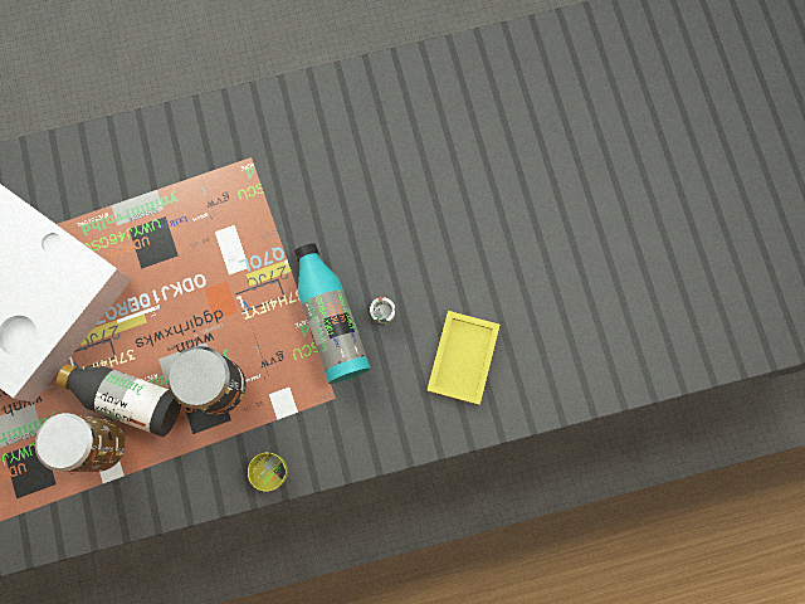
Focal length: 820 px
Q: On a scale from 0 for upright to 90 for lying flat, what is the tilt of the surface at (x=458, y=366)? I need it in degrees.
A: 90
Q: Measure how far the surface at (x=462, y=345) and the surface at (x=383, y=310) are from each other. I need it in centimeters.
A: 11.5
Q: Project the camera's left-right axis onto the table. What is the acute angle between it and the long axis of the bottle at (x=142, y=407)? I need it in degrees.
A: 20
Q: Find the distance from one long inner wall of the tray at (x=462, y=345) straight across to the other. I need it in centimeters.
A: 5.5
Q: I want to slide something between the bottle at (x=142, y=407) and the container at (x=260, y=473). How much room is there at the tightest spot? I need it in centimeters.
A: 11.5
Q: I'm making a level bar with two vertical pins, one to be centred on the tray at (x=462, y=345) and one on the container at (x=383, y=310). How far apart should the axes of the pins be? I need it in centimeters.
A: 12.1
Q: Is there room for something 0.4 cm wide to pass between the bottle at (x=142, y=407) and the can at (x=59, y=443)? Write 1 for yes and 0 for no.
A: 1
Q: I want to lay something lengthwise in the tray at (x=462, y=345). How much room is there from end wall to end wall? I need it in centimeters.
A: 9.3
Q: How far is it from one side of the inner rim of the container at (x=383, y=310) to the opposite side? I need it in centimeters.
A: 2.6
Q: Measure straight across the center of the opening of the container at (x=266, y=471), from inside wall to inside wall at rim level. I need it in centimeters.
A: 4.5
